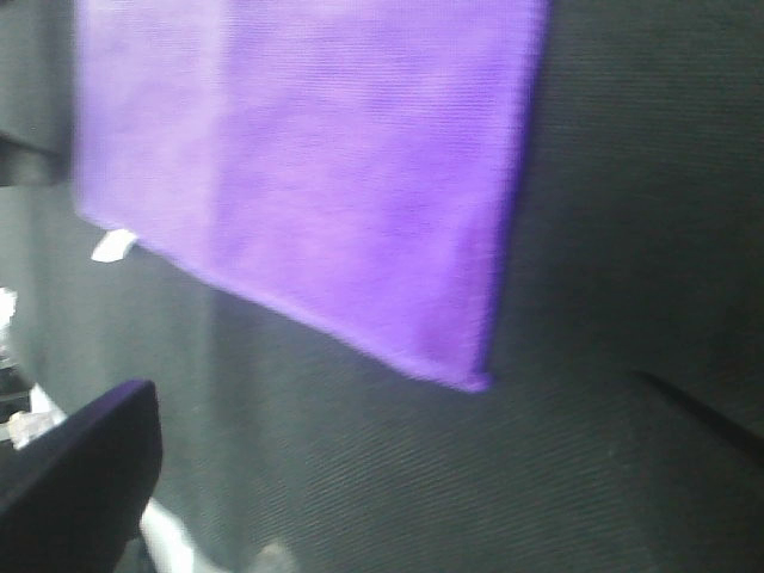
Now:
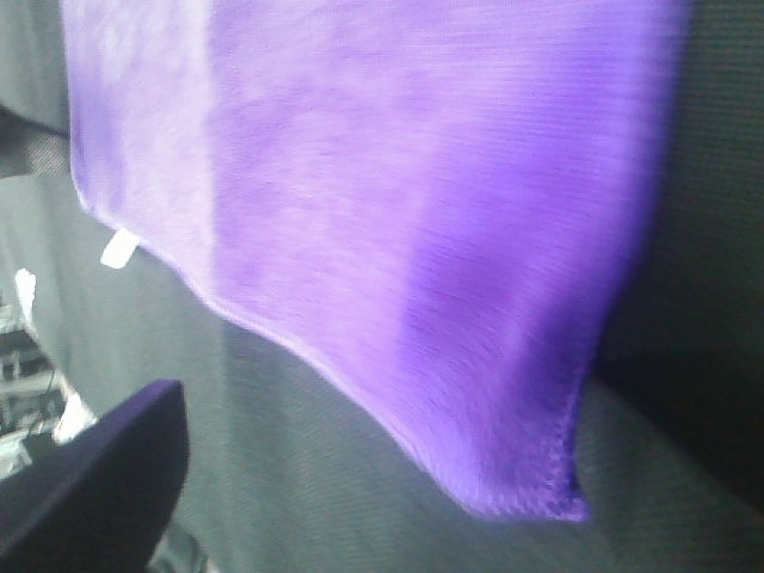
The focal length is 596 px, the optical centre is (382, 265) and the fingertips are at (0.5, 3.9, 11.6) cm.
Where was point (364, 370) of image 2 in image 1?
[332, 302]
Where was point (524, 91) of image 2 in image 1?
[453, 91]
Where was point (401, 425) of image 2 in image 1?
[361, 333]
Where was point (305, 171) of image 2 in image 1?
[288, 161]
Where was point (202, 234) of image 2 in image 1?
[198, 219]
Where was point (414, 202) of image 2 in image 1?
[375, 173]
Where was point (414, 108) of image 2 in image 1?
[377, 107]
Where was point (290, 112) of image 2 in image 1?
[280, 117]
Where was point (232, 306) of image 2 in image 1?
[223, 275]
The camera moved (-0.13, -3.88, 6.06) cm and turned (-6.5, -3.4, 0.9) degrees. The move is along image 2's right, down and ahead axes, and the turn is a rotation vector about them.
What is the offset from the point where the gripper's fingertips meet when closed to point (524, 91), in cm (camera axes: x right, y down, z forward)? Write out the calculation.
Same point in image 1: (453, 91)
Lens distortion: small
Corrected for the turn = (453, 91) rotated by (6.5, 3.4, -0.9) degrees = (489, 11)
Disparity in y = 11 - 91 = -80 px
Pixels from centre = 11 - 265 = -254 px
Depth = (focal length * move down - pixels from centre * move ahead) / disparity = (596 * (-3.88) - (-254) * 6.06) / (-80) = (-2312.48 - (-1539.24)) / (-80) = -773.24 / (-80) = 9.7 cm
Right of the camera = (x - centre x) * depth / focal length = (524 - 382) * 9.7 / 596 = 2.3 cm
Down from the camera = (y - centre y) * depth / focal length = (91 - 265) * 9.7 / 596 = -2.8 cm
From the fingertips = (right, down, depth) - fingertips = (2.3, -2.8, 9.7) - (0.5, 3.9, 11.6) = (1.8, -6.7, -1.9) cm
Between the fingers? no
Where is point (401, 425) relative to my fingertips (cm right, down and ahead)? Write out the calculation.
Same point in image 1: (361, 333)
Lens distortion: small
Corrected for the turn = (361, 333) rotated by (6.5, 3.4, -0.9) degrees = (397, 265)
Disparity in y = 265 - 425 = -160 px
Pixels from centre = 265 - 265 = 0 px
Depth = (focal length * move down - pixels from centre * move ahead) / disparity = (596 * (-3.88) - 0 * 6.06) / (-160) = (-2312.48 - 0) / (-160) = -2312.48 / (-160) = 14.5 cm
Right of the camera = (x - centre x) * depth / focal length = (401 - 382) * 14.5 / 596 = 0.5 cm
Down from the camera = (y - centre y) * depth / focal length = (425 - 265) * 14.5 / 596 = 3.9 cm
From the fingertips = (right, down, depth) - fingertips = (0.5, 3.9, 14.5) - (0.5, 3.9, 11.6) = (0.0, 0.0, 2.9) cm
Between the fingers? no
